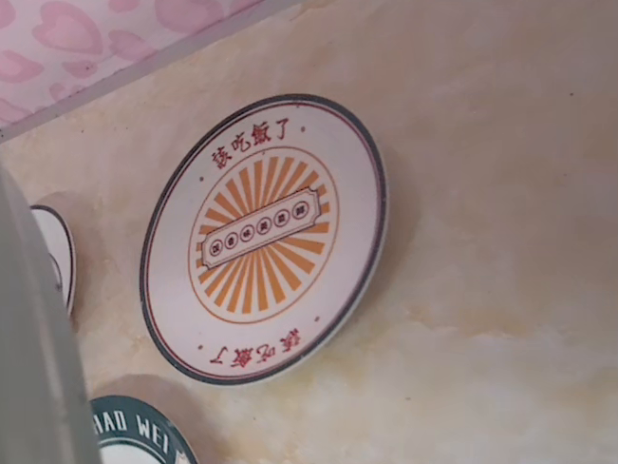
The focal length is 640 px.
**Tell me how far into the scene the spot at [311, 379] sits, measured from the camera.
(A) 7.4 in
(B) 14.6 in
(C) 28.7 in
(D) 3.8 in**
B

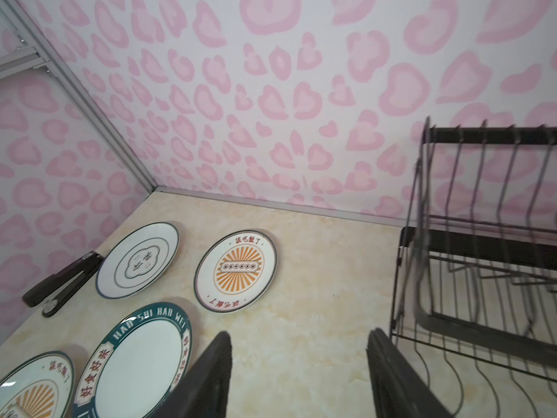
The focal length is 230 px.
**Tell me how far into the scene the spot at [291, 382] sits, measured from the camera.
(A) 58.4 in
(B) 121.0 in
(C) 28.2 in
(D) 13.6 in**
D

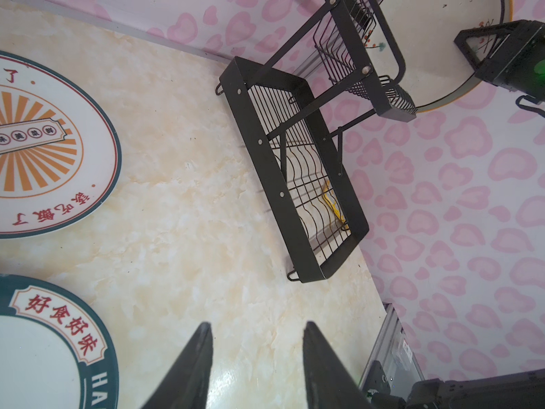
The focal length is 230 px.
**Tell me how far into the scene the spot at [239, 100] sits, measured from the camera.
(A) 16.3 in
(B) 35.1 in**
A

